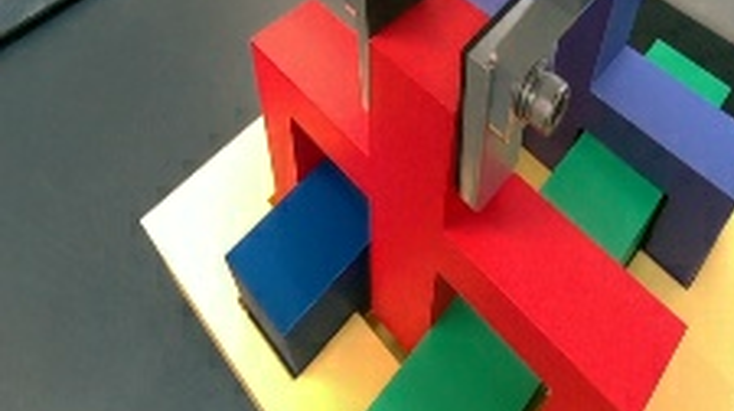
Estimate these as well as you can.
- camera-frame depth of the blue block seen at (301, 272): 190 millimetres.
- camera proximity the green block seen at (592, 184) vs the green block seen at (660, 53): The green block seen at (592, 184).
